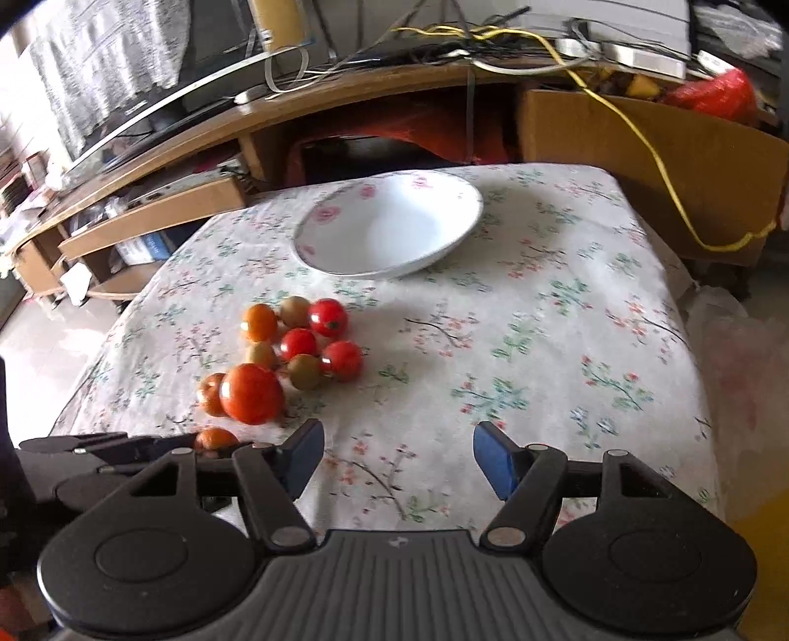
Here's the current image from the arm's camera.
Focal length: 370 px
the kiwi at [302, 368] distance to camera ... 24.5 centimeters
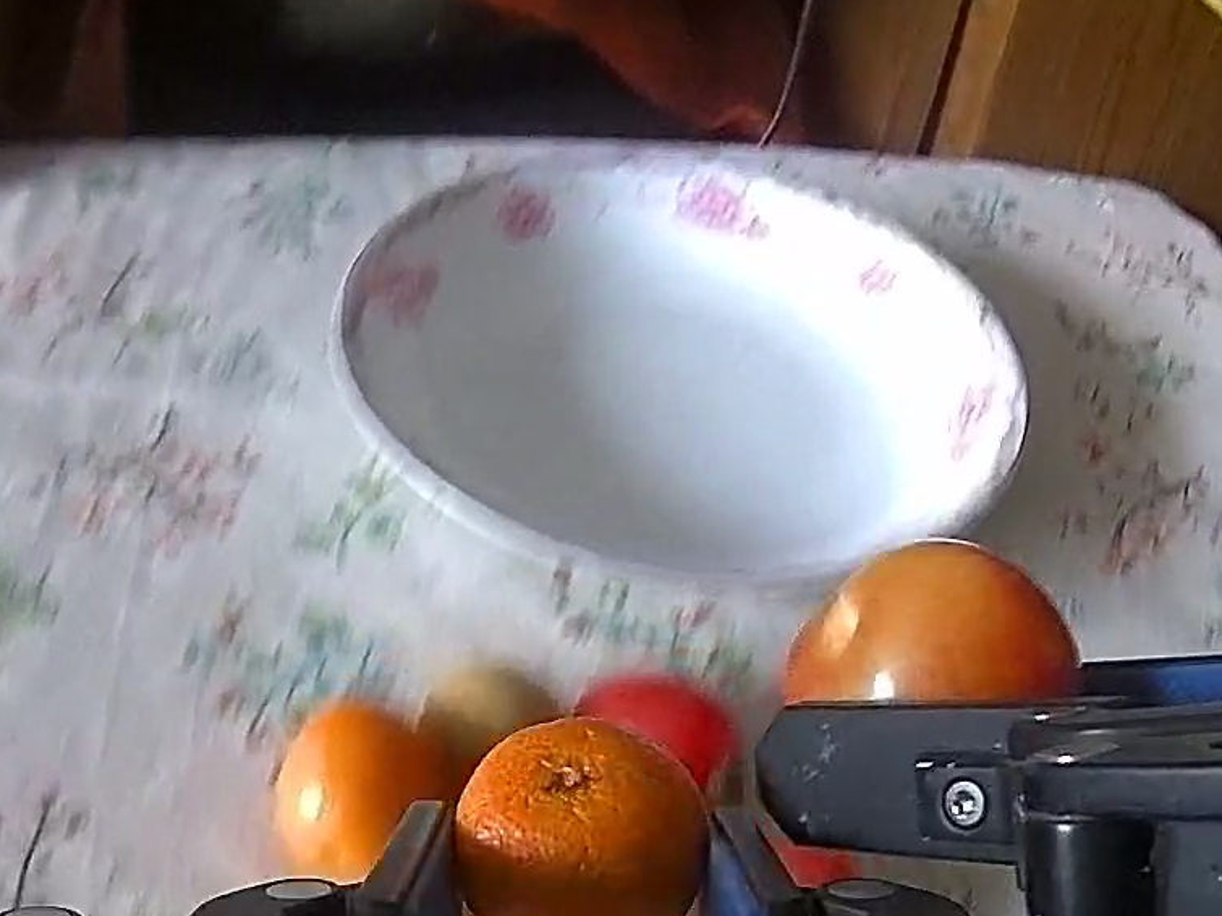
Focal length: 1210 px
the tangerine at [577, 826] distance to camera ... 13.6 centimeters
